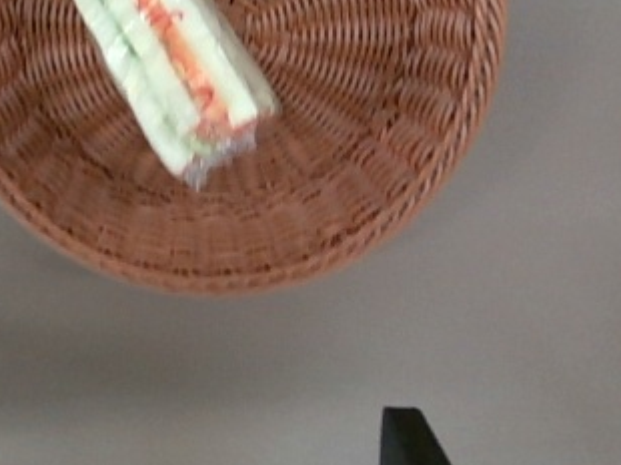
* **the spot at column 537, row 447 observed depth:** 610 millimeters.
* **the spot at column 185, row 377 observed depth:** 545 millimeters.
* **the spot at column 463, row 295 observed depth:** 539 millimeters.
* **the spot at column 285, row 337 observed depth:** 538 millimeters.
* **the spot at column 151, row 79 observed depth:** 335 millimeters.
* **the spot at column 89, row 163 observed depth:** 449 millimeters.
